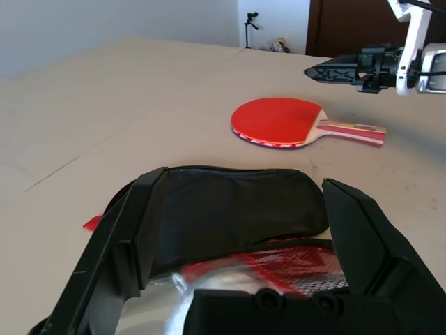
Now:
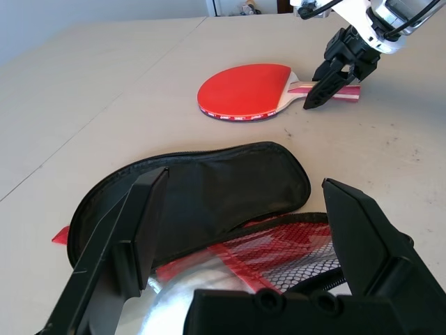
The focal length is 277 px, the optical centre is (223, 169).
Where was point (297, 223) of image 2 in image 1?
[317, 247]
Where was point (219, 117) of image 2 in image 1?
[250, 140]
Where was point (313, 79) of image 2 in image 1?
[341, 120]
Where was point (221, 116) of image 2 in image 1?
[252, 140]
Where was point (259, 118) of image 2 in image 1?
[287, 148]
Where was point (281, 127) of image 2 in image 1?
[307, 159]
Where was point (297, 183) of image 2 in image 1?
[318, 211]
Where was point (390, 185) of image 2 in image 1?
[407, 227]
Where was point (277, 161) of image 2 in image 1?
[301, 188]
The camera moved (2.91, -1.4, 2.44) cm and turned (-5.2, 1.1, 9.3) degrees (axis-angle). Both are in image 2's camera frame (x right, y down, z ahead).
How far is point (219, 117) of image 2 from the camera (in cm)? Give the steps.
Same point in image 1: (250, 140)
Lens distortion: small
Without the rotation = (250, 140) rotated by (5.2, -1.1, -9.3) degrees = (238, 111)
Shift in x = 238 - 219 = 19 px
Pixels from centre = 238 - 223 = 15 px
Depth = (focal length * move right - pixels from centre * move ahead) / shift = (277 * 2.91 - 15 * 2.44) / 19 = (806.07 - 36.6) / 19 = 769.47 / 19 = 40.5 cm
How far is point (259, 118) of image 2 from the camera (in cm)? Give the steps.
Same point in image 1: (287, 148)
Lens distortion: small
Without the rotation = (287, 148) rotated by (5.2, -1.1, -9.3) degrees = (276, 113)
Shift in x = 276 - 259 = 17 px
Pixels from centre = 276 - 223 = 53 px
Depth = (focal length * move right - pixels from centre * move ahead) / shift = (277 * 2.91 - 53 * 2.44) / 17 = (806.07 - 129.32) / 17 = 676.75 / 17 = 39.8 cm
